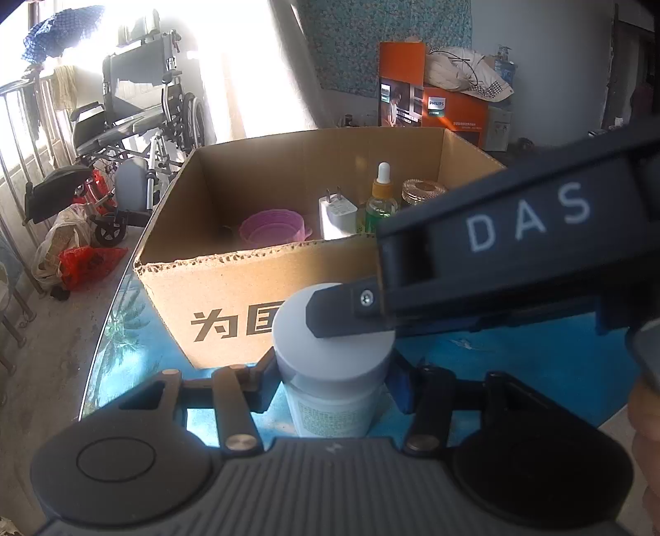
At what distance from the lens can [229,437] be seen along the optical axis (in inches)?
2.48

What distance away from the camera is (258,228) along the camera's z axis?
36.1 centimetres

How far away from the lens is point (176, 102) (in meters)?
1.178

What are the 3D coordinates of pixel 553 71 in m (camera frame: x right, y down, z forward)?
(2.011, -1.906, 1.736)

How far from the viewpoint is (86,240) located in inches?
41.93

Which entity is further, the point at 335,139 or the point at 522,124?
the point at 522,124

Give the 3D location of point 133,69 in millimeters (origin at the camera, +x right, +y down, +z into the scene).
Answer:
(-1068, -1139, 1097)

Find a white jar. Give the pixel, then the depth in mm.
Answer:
[330, 396], 117 mm

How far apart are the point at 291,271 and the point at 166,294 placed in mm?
79

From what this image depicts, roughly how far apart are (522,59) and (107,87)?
296.3cm

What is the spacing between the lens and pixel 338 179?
1.237 feet

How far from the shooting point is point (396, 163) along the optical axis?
14.75 inches

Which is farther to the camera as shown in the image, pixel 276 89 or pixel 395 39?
pixel 395 39

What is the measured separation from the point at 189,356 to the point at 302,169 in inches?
9.93

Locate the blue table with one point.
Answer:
(516, 371)

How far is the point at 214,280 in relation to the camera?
169mm

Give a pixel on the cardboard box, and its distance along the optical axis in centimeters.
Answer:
[231,280], 17.2 centimeters

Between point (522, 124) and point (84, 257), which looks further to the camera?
point (522, 124)

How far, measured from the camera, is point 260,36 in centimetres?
82.1

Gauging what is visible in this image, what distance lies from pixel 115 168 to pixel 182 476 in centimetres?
192.7
